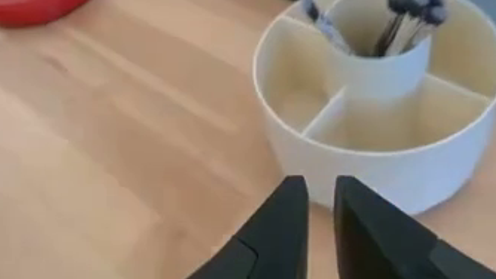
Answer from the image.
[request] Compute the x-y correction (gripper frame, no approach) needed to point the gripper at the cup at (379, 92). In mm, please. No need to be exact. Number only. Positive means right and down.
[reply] 43, 22
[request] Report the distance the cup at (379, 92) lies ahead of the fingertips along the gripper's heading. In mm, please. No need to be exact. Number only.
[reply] 157
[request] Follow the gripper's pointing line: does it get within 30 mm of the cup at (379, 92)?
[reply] no
